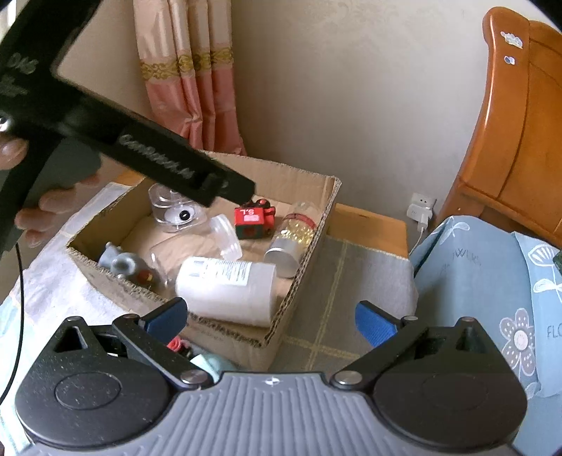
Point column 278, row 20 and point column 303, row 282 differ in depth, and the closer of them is point column 303, row 282.
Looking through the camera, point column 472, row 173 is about 48.4 cm away.
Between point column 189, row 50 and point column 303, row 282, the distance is 58.5 cm.
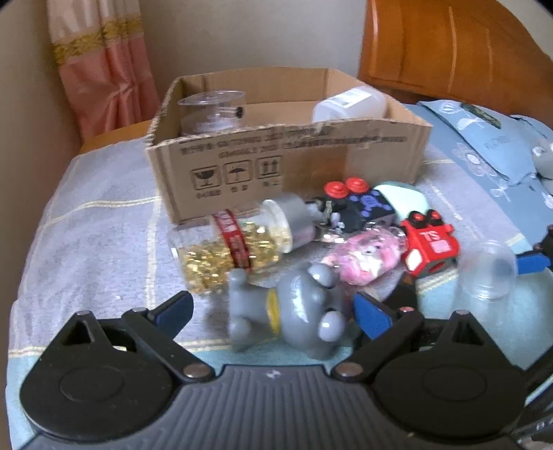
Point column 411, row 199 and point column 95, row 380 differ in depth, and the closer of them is point column 95, row 380.
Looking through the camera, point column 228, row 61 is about 75.3 cm away.
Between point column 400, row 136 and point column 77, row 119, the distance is 74.3 cm.
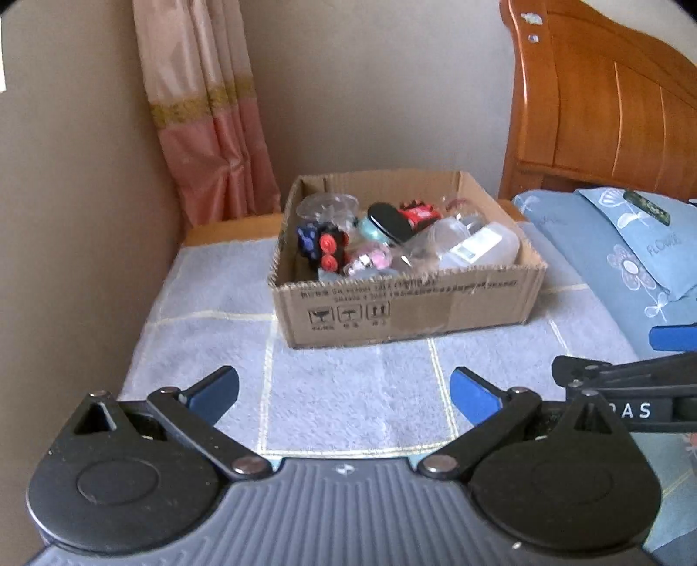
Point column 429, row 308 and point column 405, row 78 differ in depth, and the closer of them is point column 429, row 308.
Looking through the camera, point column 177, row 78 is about 46.3 cm away.
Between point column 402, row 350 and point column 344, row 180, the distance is 26.4 cm.
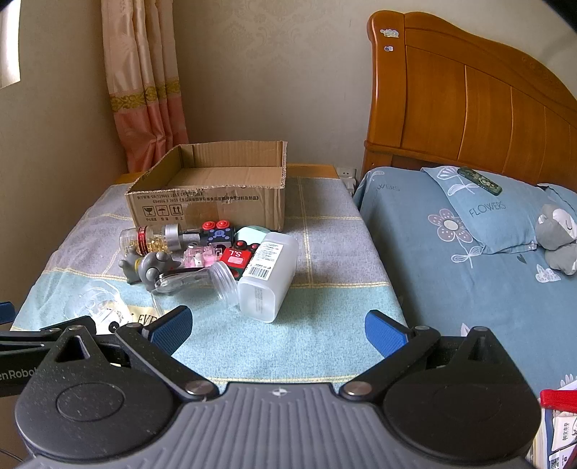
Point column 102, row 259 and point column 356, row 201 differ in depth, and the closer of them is point column 102, row 259.
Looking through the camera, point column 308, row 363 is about 25.0 cm away.
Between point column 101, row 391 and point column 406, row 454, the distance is 6.7 cm.
